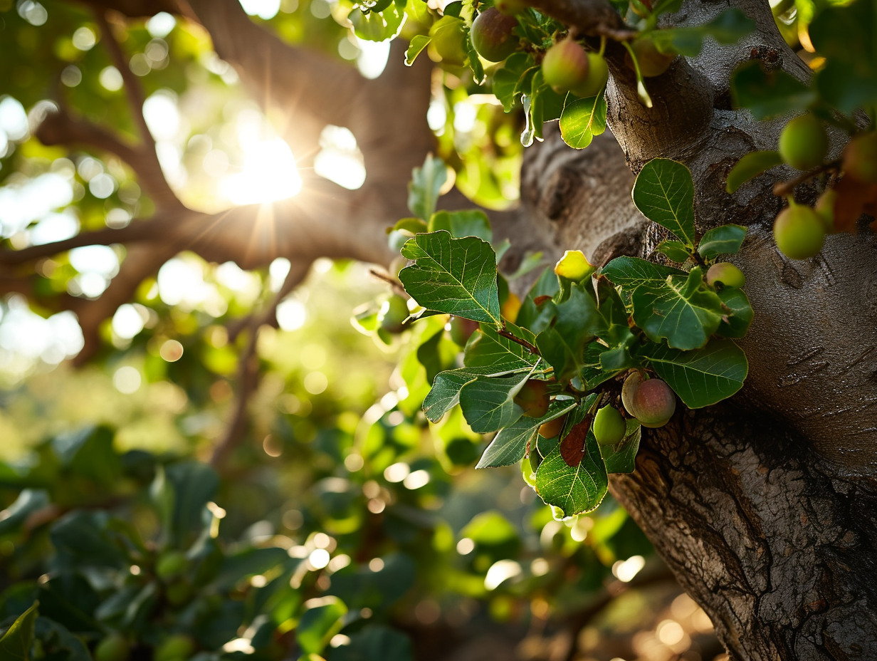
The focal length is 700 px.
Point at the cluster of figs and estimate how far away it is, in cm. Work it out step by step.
Pixel: (607, 417)
Endpoints: (516, 403), (675, 404)
Size in pixels = sqrt((675 - 516)**2 + (404 - 403)**2) = 159 px
Physical size ~ 12.5 cm
Distance = focal length * physical size / size in pixels = 700 * 12.5 / 159 = 55.0 cm
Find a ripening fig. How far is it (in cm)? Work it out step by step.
Pixel: (799, 231)
Endpoints: (790, 203), (806, 258)
Size in pixels = sqrt((806 - 790)**2 + (258 - 203)**2) = 57 px
Physical size ~ 3.7 cm
Distance = focal length * physical size / size in pixels = 700 * 3.7 / 57 = 45.4 cm
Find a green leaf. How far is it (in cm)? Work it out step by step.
Pixel: (700, 370)
Endpoints: (643, 356), (745, 376)
Size in pixels = sqrt((745 - 643)**2 + (376 - 356)**2) = 104 px
Physical size ~ 8.0 cm
Distance = focal length * physical size / size in pixels = 700 * 8.0 / 104 = 53.8 cm
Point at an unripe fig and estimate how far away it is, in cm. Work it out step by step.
Pixel: (804, 142)
Endpoints: (800, 169), (808, 112)
Size in pixels = sqrt((808 - 800)**2 + (169 - 112)**2) = 58 px
Physical size ~ 3.5 cm
Distance = focal length * physical size / size in pixels = 700 * 3.5 / 58 = 42.2 cm
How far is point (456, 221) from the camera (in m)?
0.734
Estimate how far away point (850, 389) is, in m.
0.592
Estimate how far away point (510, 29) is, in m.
0.547
